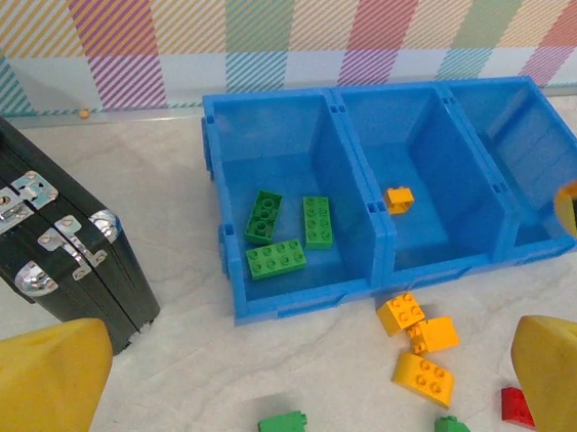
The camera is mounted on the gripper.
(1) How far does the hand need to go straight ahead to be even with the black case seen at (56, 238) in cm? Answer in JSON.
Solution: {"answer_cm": 12.8}
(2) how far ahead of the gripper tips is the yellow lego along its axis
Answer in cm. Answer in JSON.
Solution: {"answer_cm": 38.6}
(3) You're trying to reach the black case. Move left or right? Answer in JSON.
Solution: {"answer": "left"}
